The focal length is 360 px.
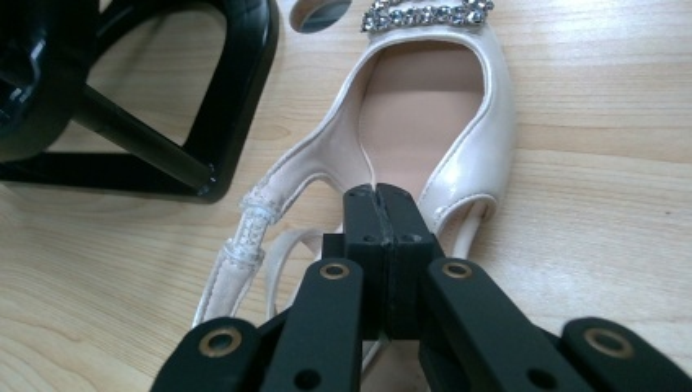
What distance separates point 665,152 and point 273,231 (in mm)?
180

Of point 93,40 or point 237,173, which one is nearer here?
point 93,40

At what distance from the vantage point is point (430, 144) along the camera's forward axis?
170 millimetres

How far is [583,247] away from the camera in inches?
5.48

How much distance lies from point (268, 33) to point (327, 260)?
0.740ft

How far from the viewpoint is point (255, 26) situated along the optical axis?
0.259 meters

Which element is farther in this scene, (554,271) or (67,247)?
(67,247)

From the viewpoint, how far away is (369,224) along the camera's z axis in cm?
9.1

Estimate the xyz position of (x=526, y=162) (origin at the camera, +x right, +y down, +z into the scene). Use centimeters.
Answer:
(8.2, -1.5, 16.0)

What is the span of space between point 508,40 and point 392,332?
0.569ft

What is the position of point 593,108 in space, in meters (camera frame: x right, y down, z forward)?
(0.112, -0.039, 0.158)

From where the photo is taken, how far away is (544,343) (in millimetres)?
52

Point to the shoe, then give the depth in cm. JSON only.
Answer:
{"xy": [425, 106], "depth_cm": 17.4}

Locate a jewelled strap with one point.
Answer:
(425, 15)

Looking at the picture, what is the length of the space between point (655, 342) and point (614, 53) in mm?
126

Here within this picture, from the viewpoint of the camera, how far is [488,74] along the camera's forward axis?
0.143 metres

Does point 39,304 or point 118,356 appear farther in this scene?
point 39,304

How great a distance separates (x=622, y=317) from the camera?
12.6 centimetres

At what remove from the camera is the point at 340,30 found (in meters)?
0.239
